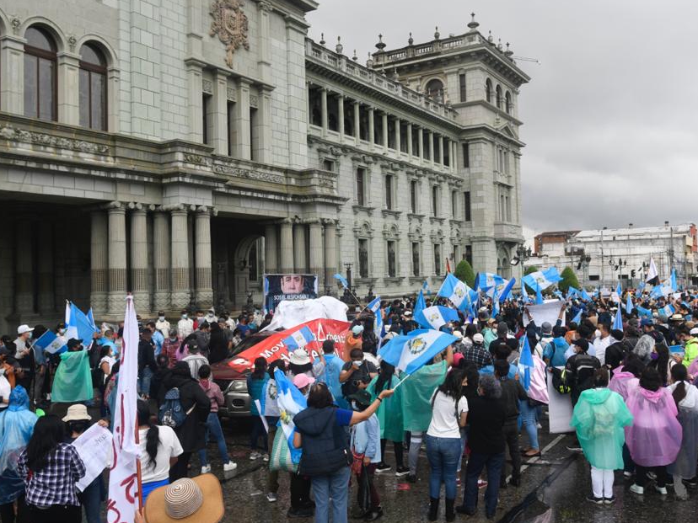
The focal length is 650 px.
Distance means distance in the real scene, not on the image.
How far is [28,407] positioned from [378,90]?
38635 mm

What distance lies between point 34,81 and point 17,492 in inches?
711

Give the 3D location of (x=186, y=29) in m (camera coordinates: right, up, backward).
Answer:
(-6.31, 9.02, -25.42)

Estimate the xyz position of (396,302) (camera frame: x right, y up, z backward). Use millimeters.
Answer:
(1987, -1719, -27287)

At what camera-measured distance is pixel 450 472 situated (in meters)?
7.30

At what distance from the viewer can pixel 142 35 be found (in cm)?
2397

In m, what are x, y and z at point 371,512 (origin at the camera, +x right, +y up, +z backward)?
(0.26, -2.89, -7.57)

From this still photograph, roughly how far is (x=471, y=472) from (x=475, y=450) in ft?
1.14

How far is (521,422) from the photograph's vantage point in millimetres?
11063

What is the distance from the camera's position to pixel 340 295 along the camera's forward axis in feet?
102

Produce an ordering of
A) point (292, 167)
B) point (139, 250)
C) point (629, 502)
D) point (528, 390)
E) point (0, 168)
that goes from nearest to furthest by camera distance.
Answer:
point (629, 502) → point (528, 390) → point (0, 168) → point (139, 250) → point (292, 167)

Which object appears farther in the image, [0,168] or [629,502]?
[0,168]

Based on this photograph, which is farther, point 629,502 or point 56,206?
point 56,206

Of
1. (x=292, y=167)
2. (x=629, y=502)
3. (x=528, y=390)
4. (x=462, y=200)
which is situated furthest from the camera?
(x=462, y=200)

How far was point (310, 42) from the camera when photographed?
124 ft

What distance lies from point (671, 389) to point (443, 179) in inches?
1749

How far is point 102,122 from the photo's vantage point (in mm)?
23104

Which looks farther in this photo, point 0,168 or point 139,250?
point 139,250

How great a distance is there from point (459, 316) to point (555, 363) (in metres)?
7.64

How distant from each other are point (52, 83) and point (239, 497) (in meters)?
18.3

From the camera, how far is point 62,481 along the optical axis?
5.84 meters

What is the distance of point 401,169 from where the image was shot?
46.3m

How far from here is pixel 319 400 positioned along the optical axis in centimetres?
632
